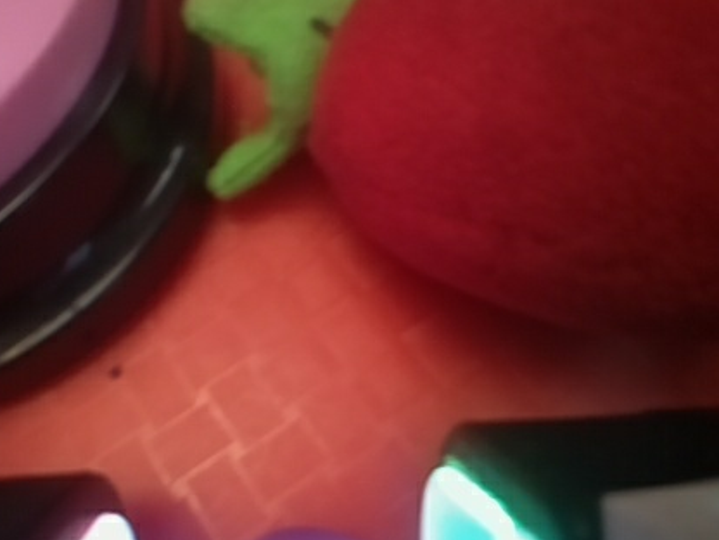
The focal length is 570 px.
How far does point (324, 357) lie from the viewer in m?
0.075

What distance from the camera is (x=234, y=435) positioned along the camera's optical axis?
2.78 inches

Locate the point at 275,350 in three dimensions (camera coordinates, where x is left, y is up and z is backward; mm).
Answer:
(11, -11, -75)

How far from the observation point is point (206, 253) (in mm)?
80

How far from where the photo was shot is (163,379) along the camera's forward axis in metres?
0.073

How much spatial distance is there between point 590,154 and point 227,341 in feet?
0.162

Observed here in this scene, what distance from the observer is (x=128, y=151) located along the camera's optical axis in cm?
6.5

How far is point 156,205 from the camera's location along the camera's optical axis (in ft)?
0.228

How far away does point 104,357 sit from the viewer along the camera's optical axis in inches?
2.92

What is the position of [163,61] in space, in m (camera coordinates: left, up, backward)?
(0.025, 0.027, -0.071)

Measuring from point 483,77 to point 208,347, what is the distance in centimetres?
4.9

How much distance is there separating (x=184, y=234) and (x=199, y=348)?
0.057ft

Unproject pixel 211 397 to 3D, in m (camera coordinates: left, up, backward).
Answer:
(0.019, -0.017, -0.073)

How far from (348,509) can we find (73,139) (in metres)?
0.053

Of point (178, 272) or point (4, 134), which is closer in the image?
point (4, 134)

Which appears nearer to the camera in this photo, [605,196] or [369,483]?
[605,196]

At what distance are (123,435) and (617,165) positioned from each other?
63 mm

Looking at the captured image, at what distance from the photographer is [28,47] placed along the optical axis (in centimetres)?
5.4

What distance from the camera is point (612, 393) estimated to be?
0.074m

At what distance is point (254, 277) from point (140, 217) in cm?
1.8

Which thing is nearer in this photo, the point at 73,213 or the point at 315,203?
the point at 73,213
